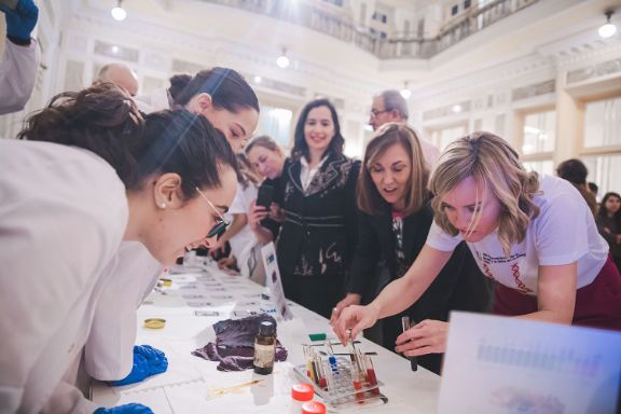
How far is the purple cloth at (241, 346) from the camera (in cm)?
114.3
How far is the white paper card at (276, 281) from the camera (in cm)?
151.3
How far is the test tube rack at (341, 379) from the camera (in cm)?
92.7
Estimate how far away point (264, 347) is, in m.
1.00
